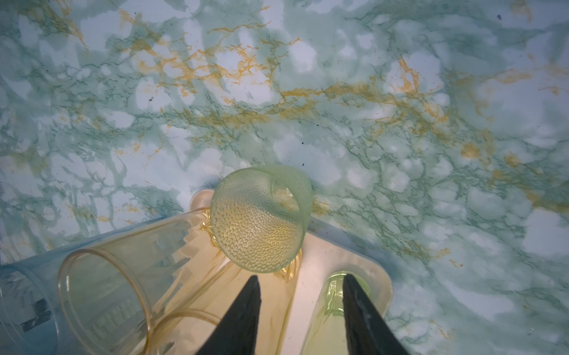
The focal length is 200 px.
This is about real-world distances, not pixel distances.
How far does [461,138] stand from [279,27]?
0.218m

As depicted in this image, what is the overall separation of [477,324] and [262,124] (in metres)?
0.317

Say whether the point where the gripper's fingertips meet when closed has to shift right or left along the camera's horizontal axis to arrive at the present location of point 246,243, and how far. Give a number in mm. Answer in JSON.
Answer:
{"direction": "left", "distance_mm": 39}

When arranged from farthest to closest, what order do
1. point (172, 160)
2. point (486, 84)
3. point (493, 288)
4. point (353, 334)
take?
point (172, 160), point (493, 288), point (486, 84), point (353, 334)

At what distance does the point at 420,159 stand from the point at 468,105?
0.062 meters

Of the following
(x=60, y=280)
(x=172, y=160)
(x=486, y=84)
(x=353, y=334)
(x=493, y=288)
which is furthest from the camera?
(x=172, y=160)

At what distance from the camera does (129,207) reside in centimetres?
30.2

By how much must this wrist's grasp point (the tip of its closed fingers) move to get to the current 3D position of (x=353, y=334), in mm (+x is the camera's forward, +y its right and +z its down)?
(-16, 22, 9)

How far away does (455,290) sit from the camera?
0.217m

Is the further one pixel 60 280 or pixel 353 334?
pixel 60 280

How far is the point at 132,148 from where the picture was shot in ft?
0.938

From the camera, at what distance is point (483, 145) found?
7.62 inches

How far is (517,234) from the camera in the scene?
0.197 meters

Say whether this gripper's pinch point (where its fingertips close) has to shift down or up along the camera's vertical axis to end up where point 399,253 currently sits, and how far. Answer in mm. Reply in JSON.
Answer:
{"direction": "down", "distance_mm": 33}

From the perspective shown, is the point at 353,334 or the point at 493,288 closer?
the point at 353,334

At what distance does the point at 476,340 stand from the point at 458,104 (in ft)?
0.787

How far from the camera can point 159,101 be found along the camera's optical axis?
0.869ft

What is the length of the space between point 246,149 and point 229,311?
0.196 m

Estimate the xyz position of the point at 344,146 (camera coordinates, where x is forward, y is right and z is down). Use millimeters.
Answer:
(222, 55, -28)

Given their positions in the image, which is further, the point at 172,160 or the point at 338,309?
the point at 172,160

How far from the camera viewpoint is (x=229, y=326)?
0.063 metres

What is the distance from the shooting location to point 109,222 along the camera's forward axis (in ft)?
1.034

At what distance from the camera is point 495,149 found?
0.629ft

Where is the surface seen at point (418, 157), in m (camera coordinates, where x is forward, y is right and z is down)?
(0.208, 0.127, -0.015)

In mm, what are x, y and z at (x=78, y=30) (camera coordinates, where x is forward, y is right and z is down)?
(277, -303, -185)

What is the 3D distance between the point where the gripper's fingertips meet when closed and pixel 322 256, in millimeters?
159

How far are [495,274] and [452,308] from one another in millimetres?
56
